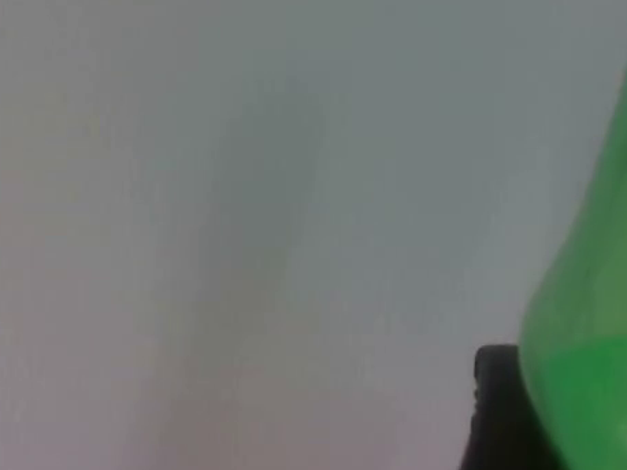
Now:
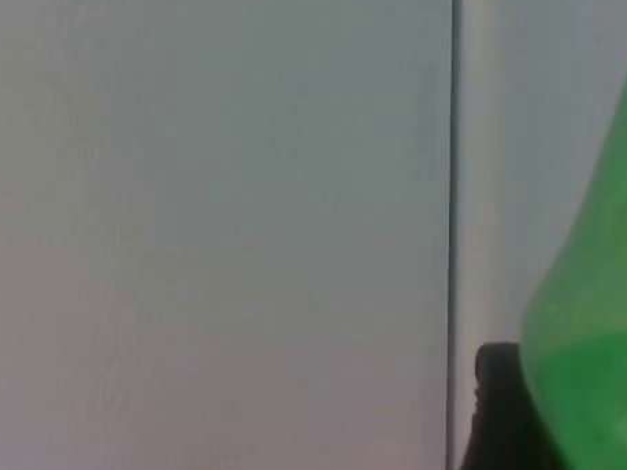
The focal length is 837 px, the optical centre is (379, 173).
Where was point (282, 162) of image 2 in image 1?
out of view
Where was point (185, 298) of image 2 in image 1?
out of view
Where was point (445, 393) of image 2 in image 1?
out of view
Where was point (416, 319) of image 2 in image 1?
out of view
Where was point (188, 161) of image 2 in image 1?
out of view
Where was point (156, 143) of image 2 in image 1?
out of view
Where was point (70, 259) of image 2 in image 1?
out of view
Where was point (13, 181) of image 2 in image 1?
out of view
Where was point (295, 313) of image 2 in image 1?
out of view
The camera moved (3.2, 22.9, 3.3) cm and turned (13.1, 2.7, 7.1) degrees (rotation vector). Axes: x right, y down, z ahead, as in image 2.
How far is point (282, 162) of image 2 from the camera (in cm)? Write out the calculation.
In image 1: out of view, so can't triangulate
Estimated depth ≈ 22.4 cm
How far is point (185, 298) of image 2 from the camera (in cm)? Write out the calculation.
In image 1: out of view, so can't triangulate
Estimated depth ≈ 22.2 cm
